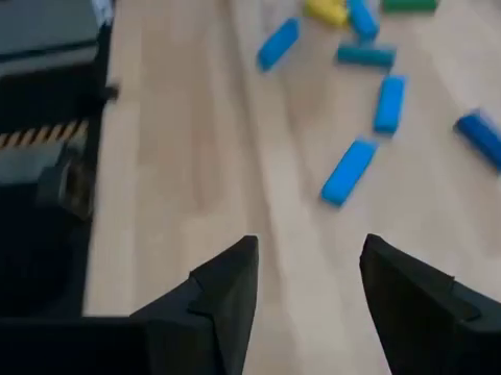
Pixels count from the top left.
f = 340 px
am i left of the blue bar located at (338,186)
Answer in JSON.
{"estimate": true}

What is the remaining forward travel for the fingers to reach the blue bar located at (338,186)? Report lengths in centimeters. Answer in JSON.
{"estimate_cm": 22.0}

